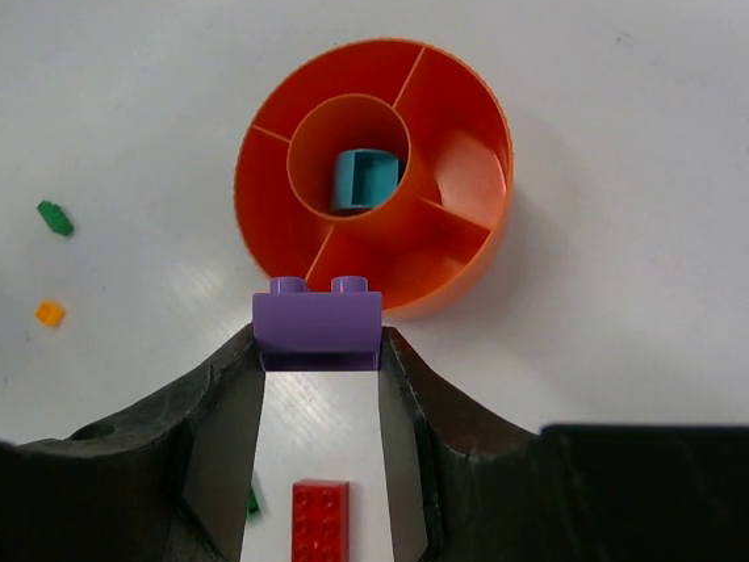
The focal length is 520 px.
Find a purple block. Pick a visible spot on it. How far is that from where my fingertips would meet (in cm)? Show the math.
Where the fingertips would meet: at (320, 337), depth ≈ 14.9 cm
Purple block: at (312, 331), depth ≈ 12.5 cm
Ahead = object depth − fingertip depth = 12.5 − 14.9 = -2.4 cm
Right of the fingertips ≈ -0.1 cm
Down from the fingertips ≈ -0.4 cm
Distance = √(ahead² + right² + down²) = √((-2.4)² + (-0.1)² + (-0.4)²) = 2.4 cm
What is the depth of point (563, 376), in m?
0.304
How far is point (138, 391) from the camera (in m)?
0.389
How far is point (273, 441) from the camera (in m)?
0.349
